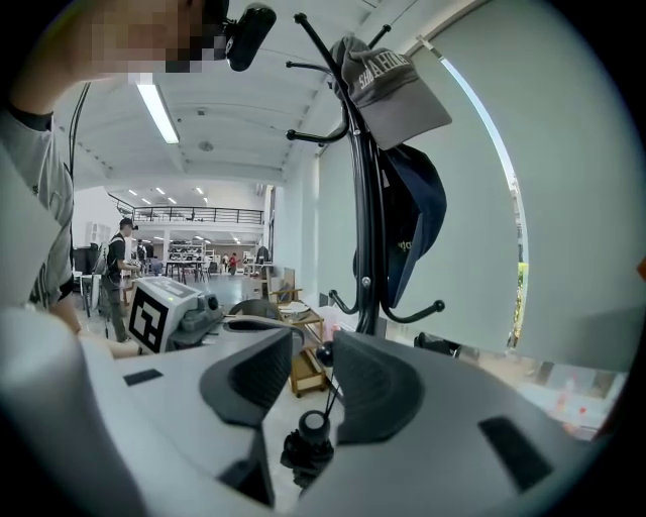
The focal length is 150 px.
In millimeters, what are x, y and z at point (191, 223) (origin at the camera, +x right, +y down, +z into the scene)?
(-3121, -863, 3071)

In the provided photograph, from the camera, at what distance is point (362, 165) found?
0.212 m

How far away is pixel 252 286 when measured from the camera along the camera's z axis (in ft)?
9.205

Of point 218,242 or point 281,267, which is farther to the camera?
point 218,242

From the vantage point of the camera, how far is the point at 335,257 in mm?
1495

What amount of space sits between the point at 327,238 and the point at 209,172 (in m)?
2.485

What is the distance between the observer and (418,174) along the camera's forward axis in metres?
0.173

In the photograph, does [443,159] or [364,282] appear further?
[443,159]

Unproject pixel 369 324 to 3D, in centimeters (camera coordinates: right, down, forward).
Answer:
(7.4, 9.4, 20.2)

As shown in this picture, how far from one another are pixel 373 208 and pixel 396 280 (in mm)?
111

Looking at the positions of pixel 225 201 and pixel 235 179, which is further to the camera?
pixel 225 201

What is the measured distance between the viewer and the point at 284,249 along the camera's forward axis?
2.546 m

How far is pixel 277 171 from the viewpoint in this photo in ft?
8.703

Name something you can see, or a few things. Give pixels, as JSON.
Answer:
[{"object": "grey cap", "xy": [394, 95]}, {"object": "navy cap", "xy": [414, 227]}]

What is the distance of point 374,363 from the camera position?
0.061 m

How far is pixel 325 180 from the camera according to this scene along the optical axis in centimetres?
168.0

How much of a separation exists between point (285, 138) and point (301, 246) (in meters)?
1.673

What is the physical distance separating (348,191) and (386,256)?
125.1 cm
